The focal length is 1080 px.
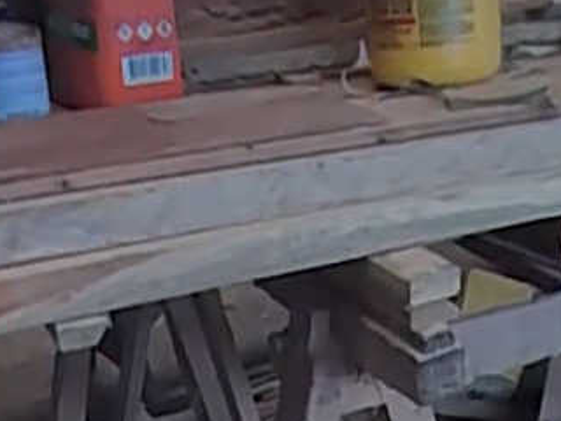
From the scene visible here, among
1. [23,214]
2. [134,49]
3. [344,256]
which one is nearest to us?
[23,214]

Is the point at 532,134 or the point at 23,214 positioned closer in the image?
the point at 23,214

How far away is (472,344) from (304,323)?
0.192 metres

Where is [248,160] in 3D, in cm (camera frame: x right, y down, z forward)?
(-3.0, -4.6, 101.8)

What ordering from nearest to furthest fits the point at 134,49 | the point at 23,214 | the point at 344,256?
1. the point at 23,214
2. the point at 344,256
3. the point at 134,49

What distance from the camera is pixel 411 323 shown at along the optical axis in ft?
3.296

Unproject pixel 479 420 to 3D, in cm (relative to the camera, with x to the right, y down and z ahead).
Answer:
(42.8, 45.2, 228.3)

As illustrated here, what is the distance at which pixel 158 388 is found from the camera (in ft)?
8.674

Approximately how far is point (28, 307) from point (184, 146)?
0.683 ft

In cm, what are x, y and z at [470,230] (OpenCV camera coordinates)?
(19.4, 2.0, 109.1)

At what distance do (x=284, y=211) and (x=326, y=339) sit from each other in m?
0.172

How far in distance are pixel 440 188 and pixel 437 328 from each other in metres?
0.153

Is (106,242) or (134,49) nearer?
(106,242)

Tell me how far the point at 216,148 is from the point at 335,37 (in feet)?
1.722

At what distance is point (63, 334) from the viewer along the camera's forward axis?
94.0cm

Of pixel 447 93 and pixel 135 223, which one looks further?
pixel 447 93

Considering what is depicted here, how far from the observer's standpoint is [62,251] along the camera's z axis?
0.945m

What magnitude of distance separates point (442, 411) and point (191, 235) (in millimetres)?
1456

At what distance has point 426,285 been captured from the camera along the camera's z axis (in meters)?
0.994

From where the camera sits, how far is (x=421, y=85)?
4.058 feet

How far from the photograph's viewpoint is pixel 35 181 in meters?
0.945

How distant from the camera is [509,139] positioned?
1123 mm

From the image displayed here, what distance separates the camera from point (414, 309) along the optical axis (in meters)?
0.995
